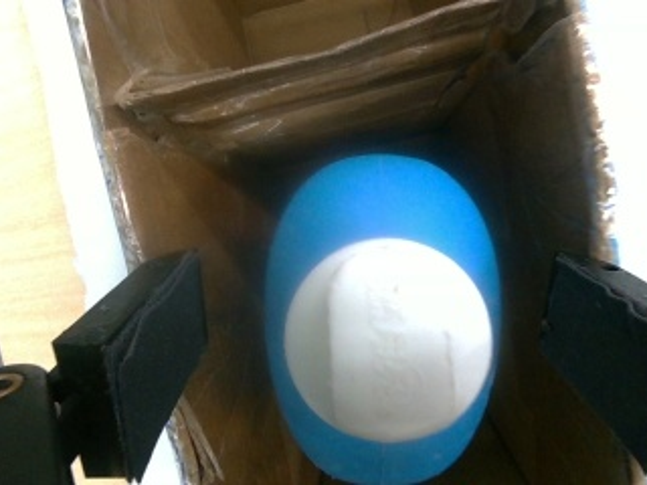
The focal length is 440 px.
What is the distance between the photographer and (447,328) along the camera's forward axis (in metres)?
0.07

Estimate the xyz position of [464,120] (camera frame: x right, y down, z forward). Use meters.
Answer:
(0.051, -0.045, 0.159)

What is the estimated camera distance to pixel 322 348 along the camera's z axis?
0.07 m

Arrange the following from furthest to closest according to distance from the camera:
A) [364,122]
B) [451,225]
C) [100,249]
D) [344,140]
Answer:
[100,249] > [344,140] > [364,122] > [451,225]

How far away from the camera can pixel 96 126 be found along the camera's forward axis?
99 mm

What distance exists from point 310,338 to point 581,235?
0.06 meters

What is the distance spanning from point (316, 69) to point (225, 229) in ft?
0.22

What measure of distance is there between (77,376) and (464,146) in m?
0.15

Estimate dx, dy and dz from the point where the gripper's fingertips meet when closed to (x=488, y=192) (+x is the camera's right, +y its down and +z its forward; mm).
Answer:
(45, -25, 36)

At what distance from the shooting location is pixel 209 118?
13.2 centimetres

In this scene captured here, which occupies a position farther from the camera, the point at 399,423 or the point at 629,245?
the point at 629,245

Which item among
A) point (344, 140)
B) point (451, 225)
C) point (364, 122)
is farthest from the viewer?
point (344, 140)

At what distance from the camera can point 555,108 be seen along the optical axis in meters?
0.10

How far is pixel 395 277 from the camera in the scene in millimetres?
68

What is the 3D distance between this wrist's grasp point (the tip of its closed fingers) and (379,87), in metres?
0.06

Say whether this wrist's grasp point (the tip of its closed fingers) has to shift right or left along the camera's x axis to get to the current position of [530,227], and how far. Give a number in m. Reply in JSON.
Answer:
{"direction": "right", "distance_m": 0.046}

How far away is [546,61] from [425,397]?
0.254 ft

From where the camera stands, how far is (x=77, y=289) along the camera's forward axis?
0.30 m

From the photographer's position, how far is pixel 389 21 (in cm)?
24.8

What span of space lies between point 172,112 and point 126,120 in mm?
15

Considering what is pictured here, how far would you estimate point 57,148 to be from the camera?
282 millimetres

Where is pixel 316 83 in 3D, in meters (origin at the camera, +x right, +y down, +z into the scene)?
(-0.002, -0.043, 0.119)

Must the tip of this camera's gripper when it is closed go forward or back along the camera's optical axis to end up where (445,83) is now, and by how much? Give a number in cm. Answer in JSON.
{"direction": "forward", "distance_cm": 2.7}

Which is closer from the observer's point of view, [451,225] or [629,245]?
[451,225]

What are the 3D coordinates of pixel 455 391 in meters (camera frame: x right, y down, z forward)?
(0.021, 0.023, 0.068)

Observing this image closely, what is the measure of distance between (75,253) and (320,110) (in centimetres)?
22.8

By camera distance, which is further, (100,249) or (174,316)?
(100,249)
